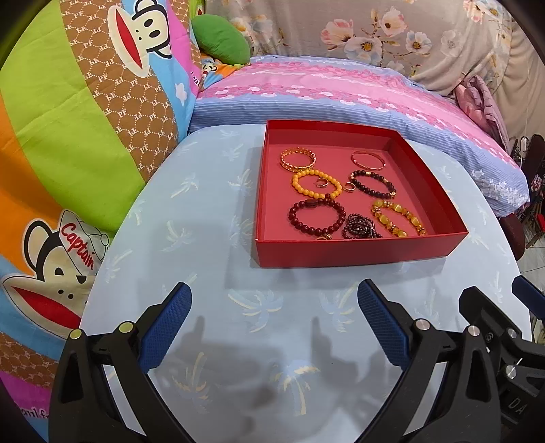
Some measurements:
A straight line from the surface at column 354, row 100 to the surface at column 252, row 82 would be 311 millimetres long.
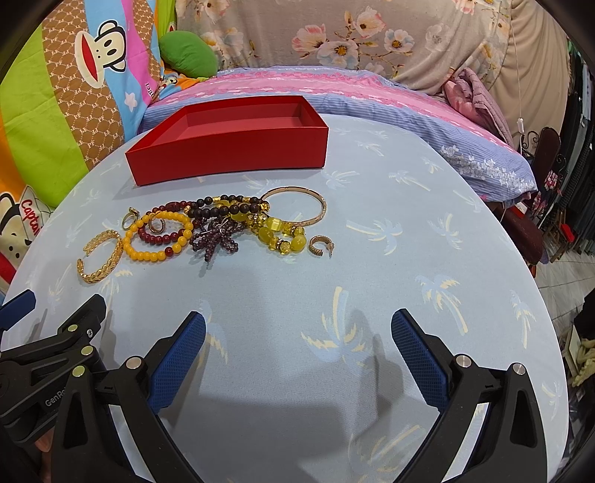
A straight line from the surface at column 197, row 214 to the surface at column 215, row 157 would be 91 millimetres long.
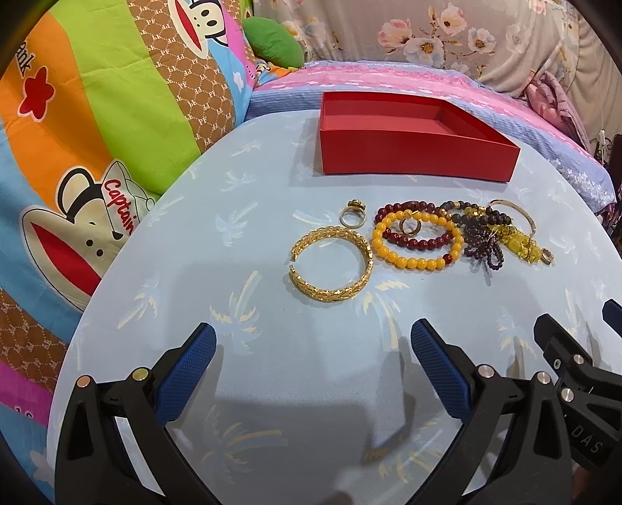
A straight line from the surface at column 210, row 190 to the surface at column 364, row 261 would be 188 millimetres long.
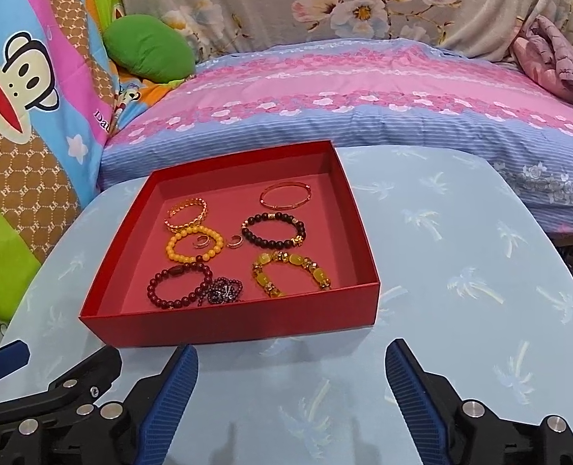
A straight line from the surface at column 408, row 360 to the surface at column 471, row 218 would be 282 millimetres long.
